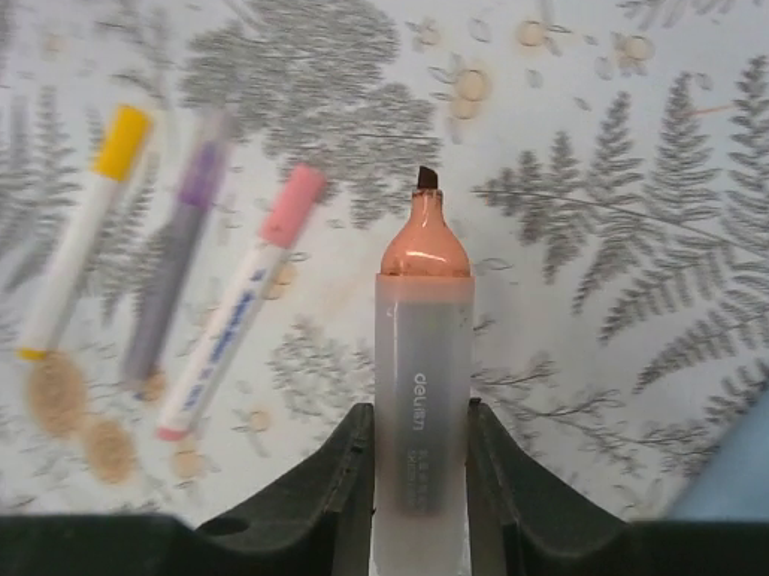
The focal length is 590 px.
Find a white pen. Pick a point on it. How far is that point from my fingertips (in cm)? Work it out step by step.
Where the fingertips would meet: pixel (423, 417), depth: about 14.9 cm
White pen: pixel (48, 314), depth: about 26.1 cm
Ahead = object depth - fingertip depth = 26.1 - 14.9 = 11.2 cm
Right of the fingertips: about -17.0 cm
Down from the fingertips: about -3.2 cm
Straight-line distance = sqrt(ahead^2 + right^2 + down^2) = sqrt(11.2^2 + (-17.0)^2 + (-3.2)^2) = 20.6 cm
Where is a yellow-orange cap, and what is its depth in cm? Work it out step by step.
Pixel: (118, 155)
Opposite edges: (108, 176), (138, 109)
Size in the image = sqrt((138 - 108)^2 + (176 - 109)^2) = 73 px
Actual size: about 3.0 cm
Distance from the camera = focal length * actual size / size in the image = 590 * 3.0 / 73 = 24.2 cm
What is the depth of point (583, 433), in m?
0.185
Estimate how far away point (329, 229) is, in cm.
21.5
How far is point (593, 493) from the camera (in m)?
0.184
